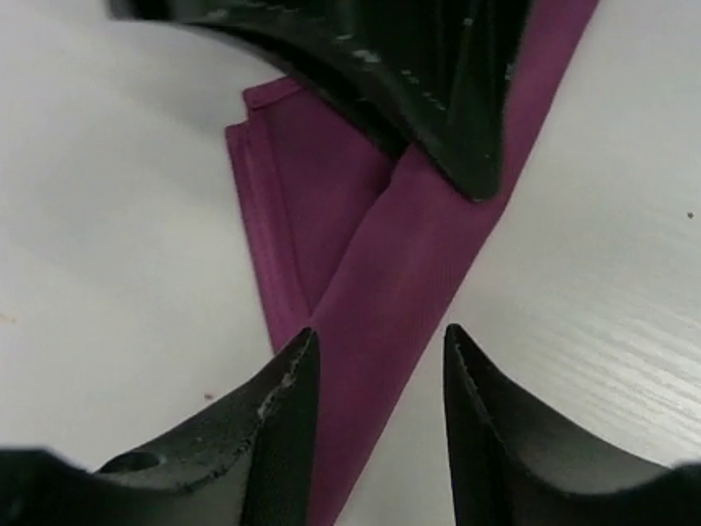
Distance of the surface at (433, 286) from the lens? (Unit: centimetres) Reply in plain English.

It's 20.6 centimetres away.

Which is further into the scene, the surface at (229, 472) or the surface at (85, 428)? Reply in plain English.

The surface at (85, 428) is deeper.

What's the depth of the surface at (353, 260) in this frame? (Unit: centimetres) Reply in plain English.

Roughly 21.0 centimetres from the viewpoint.

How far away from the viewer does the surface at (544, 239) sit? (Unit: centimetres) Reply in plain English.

Approximately 22.3 centimetres.

